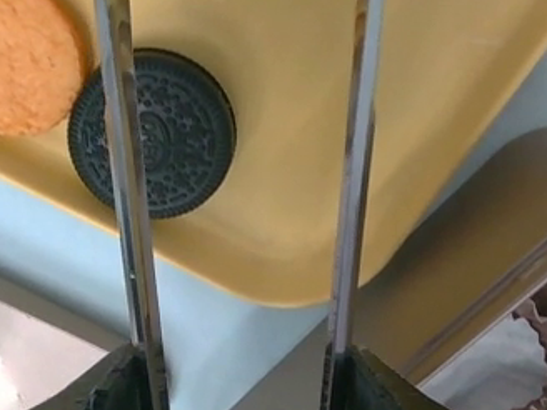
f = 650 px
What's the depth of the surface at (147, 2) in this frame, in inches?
about 6.9 inches
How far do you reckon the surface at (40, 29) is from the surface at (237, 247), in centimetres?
about 8.2 centimetres
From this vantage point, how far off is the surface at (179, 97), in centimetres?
about 17.2 centimetres
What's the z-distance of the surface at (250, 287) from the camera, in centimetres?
about 19.7 centimetres
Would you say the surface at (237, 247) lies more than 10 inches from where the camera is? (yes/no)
no
